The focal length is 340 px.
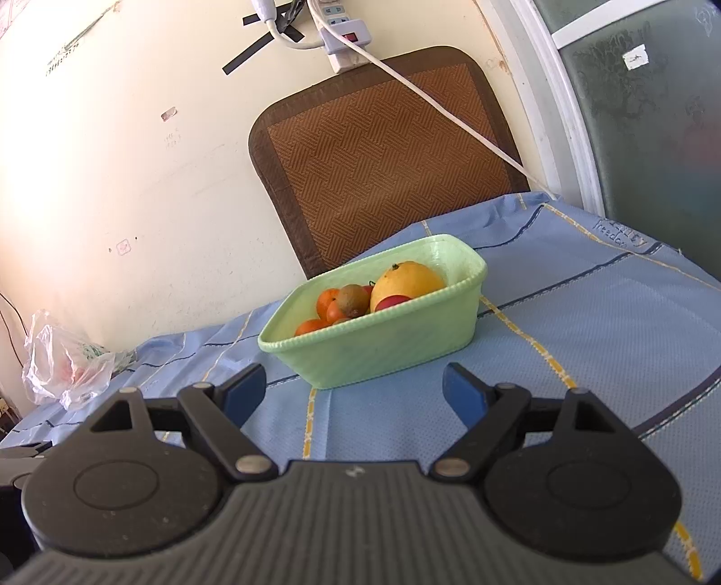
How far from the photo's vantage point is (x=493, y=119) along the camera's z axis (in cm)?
44.2

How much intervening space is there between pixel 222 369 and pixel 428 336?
0.836 ft

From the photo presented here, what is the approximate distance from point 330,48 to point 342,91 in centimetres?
7.0

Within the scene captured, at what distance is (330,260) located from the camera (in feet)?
1.690

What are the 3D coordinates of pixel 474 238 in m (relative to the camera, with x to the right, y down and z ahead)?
(0.164, -0.069, 0.431)

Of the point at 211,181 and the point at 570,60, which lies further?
the point at 211,181

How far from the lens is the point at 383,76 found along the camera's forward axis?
414 mm

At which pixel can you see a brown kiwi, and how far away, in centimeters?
(353,300), 26.1 centimeters

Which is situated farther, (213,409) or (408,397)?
(408,397)

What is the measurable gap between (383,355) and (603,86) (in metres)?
0.401

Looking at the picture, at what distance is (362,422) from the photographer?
0.193 meters

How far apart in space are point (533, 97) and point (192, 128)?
0.548m

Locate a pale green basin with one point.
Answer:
(382, 351)

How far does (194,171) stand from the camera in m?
0.486

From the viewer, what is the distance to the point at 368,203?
0.482 meters

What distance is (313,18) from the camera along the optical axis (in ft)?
1.227

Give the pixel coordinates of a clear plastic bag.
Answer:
(63, 365)

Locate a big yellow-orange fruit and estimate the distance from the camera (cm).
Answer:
(409, 281), 23.9 cm

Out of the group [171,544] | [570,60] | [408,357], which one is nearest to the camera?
[171,544]

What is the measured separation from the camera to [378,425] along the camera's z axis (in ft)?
0.611

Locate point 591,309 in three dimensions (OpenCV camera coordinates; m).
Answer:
(0.169, 0.015, 0.195)

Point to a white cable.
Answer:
(451, 117)
